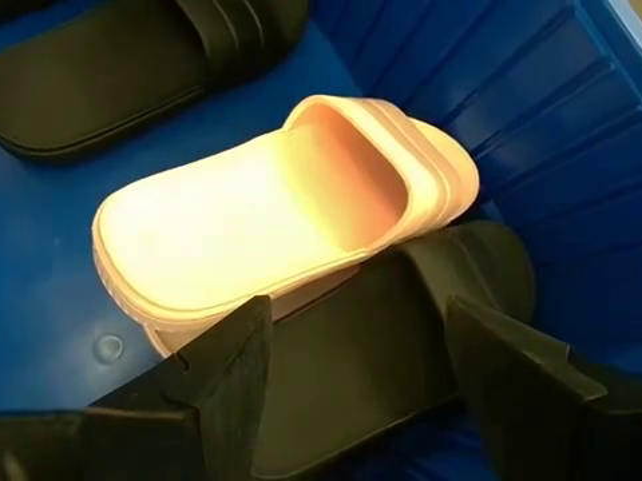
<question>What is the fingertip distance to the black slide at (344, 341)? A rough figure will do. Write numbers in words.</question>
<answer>fourteen centimetres</answer>
